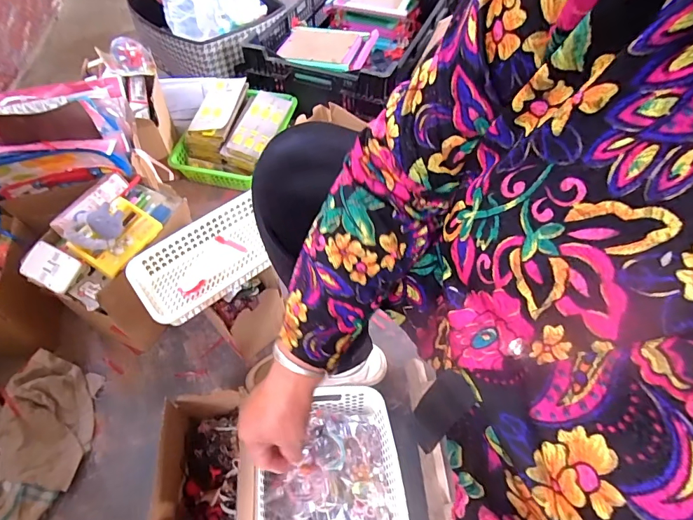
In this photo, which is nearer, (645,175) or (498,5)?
(645,175)

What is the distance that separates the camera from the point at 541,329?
0.214 meters

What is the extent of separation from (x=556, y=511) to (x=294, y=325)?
0.227m

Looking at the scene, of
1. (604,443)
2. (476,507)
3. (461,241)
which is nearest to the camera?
(604,443)

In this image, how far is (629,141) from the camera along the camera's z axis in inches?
6.88

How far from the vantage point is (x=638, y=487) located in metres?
0.172

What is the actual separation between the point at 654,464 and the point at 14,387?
32.39 inches

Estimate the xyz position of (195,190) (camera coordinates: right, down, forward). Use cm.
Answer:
(-39.5, -18.2, 104.2)

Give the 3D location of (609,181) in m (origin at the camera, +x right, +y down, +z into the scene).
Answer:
(0.107, -0.032, 0.183)

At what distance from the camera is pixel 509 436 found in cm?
22.7

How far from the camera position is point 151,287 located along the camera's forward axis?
24.61 inches

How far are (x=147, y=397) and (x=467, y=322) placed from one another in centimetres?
66.0

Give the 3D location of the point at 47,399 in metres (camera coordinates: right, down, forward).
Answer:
(-0.510, 0.236, 0.656)

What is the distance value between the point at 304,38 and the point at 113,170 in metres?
0.674

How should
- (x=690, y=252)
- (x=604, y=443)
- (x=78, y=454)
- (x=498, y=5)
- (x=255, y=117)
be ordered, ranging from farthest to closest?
(x=255, y=117)
(x=78, y=454)
(x=498, y=5)
(x=604, y=443)
(x=690, y=252)

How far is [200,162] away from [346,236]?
78.7 centimetres

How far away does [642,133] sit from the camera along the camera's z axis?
17.0 centimetres

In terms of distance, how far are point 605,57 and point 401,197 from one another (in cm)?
17.0

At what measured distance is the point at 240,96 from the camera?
1046 mm

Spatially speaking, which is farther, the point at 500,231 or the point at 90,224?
the point at 90,224

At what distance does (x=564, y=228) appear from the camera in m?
0.205

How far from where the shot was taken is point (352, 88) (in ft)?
3.388

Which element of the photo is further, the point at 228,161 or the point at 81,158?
the point at 228,161
